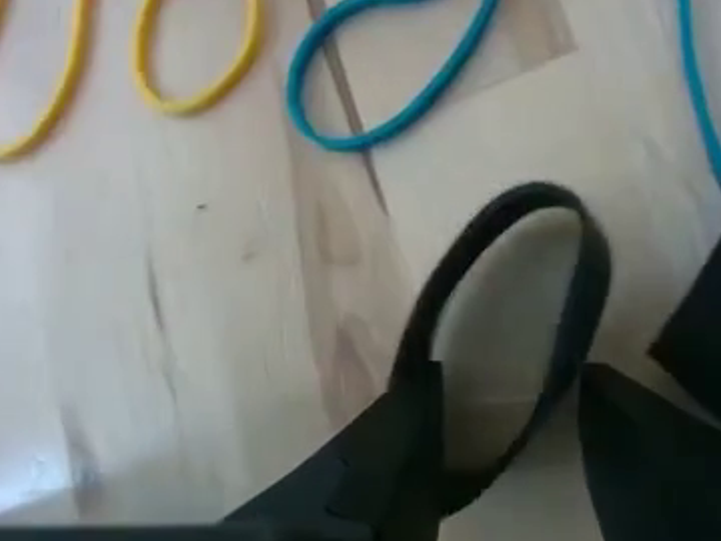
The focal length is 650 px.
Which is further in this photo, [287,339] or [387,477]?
[287,339]

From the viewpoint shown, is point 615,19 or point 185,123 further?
point 185,123

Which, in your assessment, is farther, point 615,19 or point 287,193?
point 287,193

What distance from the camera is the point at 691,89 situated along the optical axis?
10.2cm

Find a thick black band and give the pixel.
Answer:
(507,283)

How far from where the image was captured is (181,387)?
0.14m

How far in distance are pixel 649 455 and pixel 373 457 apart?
32 mm

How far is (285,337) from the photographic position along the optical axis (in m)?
0.13

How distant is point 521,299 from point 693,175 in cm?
3.6

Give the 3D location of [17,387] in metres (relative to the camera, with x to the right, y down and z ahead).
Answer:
(-0.078, 0.027, 0.160)

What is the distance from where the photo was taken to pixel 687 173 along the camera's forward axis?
102 millimetres

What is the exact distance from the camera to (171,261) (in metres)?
0.14

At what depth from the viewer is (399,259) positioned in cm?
12.3

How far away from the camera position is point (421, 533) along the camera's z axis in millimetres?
78

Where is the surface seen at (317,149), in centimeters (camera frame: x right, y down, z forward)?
(-0.8, -2.4, 13.3)

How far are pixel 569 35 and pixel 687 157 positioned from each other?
31 millimetres

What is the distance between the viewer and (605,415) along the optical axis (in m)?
0.09
